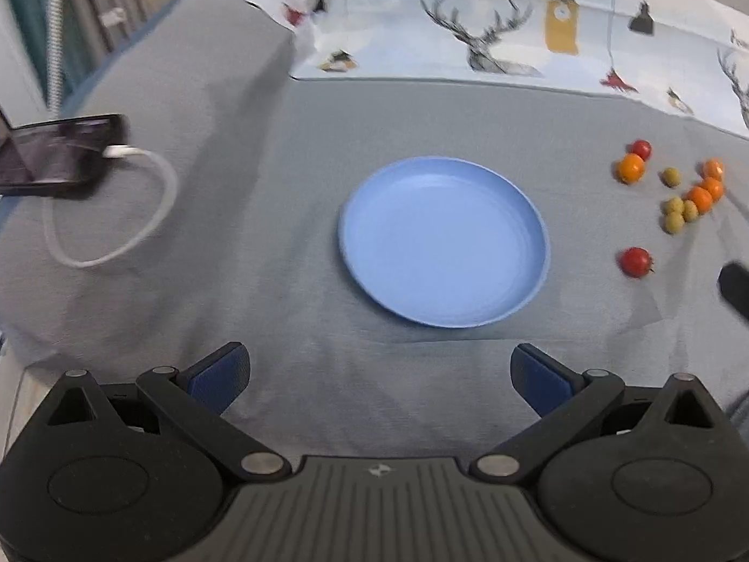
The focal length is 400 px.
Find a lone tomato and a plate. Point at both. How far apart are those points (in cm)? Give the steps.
Lone tomato: pixel (635, 262), depth ~ 35.6 cm
Plate: pixel (442, 240), depth ~ 38.3 cm
Gap in the image plane ~ 20.4 cm
Depth gap = 38.3 - 35.6 = 2.7 cm
Total distance = sqrt(gap in the image plane**2 + depth gap**2) = sqrt(20.4**2 + 2.7**2) = 20.6 cm
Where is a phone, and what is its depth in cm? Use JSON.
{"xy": [52, 155], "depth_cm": 22.2}
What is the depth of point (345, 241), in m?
0.359
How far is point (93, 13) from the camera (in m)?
0.552
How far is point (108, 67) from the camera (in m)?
0.300
